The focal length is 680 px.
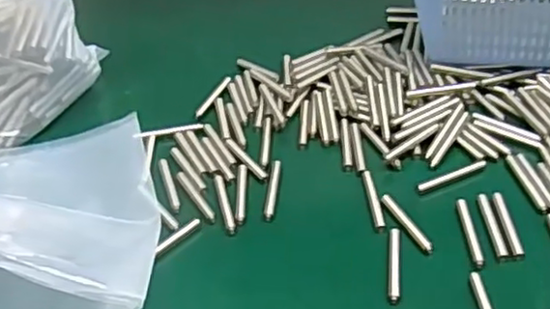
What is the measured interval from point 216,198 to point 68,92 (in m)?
0.189

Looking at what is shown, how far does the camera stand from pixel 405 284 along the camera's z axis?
1.422ft

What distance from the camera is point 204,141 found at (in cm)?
57.0

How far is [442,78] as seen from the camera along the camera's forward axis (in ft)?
1.925

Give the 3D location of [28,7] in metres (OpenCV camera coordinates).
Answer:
(-0.197, -0.119, 0.562)

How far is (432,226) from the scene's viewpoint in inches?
18.40

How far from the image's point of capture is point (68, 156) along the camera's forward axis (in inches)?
23.13

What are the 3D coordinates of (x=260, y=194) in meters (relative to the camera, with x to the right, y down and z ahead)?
(-0.010, 0.030, 0.516)

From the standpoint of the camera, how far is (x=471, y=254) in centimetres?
44.6

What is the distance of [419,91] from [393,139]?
6.8 centimetres

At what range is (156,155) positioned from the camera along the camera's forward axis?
0.564m

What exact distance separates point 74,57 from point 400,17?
320 millimetres

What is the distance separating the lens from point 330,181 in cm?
51.8

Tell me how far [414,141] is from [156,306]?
23.2cm

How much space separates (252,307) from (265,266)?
0.114 feet

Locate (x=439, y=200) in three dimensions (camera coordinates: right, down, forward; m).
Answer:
(0.120, 0.033, 0.487)

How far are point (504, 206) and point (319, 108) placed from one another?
7.16 inches

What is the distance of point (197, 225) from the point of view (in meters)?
0.498
